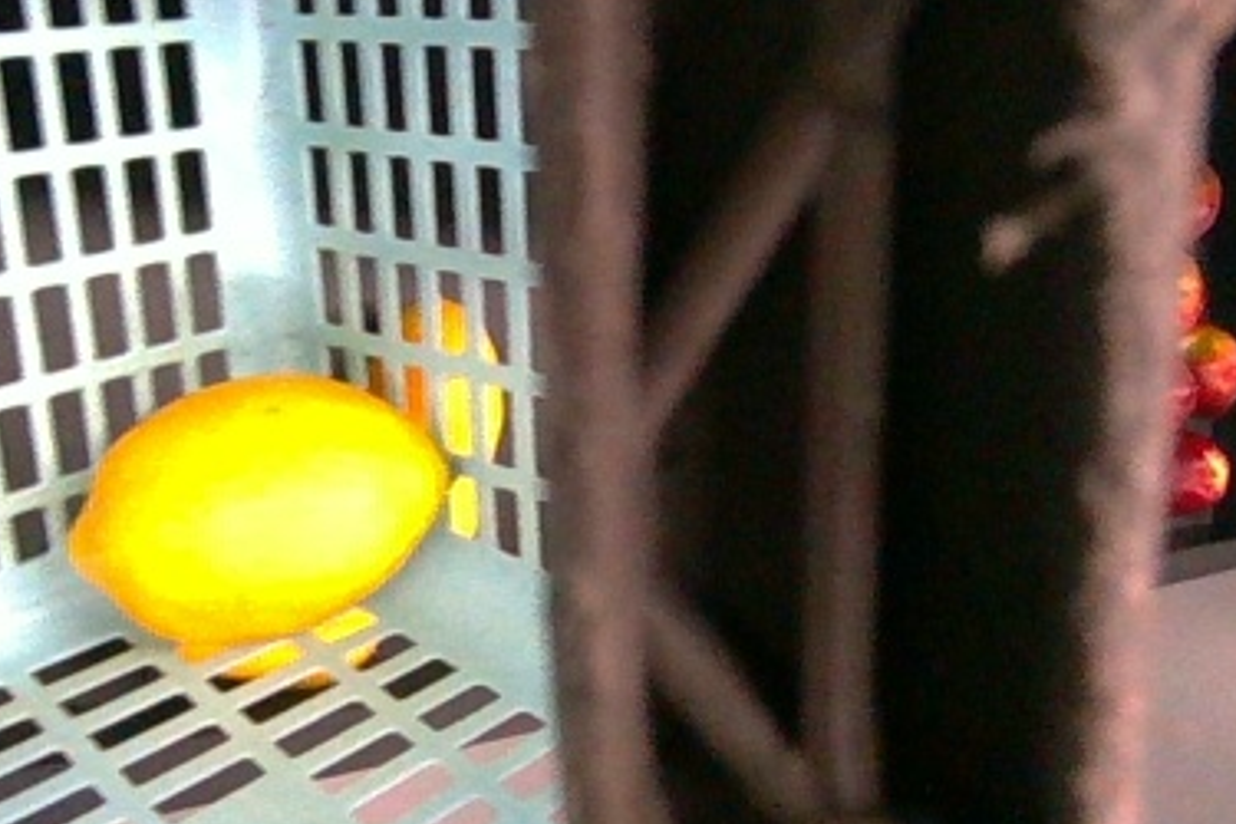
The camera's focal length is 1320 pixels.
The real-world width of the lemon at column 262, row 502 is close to 3 in.
